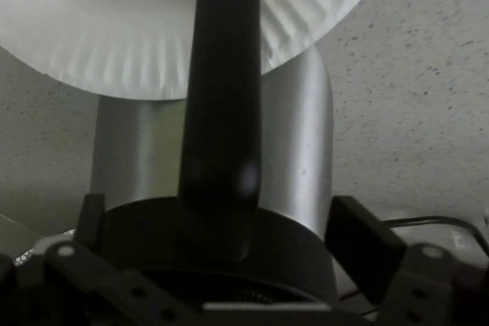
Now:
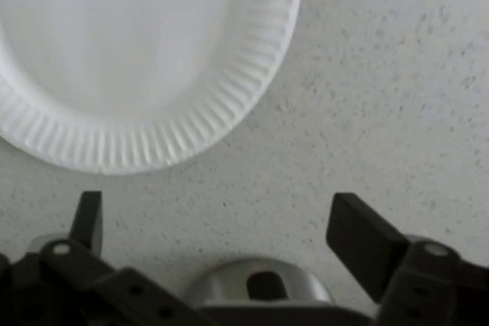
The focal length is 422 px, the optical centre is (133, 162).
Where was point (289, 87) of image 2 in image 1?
out of view
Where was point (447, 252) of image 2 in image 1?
on the gripper
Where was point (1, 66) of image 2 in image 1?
out of view
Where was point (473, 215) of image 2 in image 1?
out of view
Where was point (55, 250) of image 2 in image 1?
on the gripper
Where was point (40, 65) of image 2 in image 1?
out of view
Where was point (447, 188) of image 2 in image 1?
out of view
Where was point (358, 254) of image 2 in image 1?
on the gripper
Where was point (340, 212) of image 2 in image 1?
on the gripper
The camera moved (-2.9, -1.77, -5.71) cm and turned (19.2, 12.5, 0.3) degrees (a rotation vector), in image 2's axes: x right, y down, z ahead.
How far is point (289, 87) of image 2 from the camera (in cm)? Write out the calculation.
Same point in image 1: out of view, so can't triangulate
Depth by eye ≈ 30.0 cm
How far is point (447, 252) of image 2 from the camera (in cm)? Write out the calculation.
Same point in image 1: it moves with the camera, so can't triangulate
Depth by eye ≈ 11.5 cm
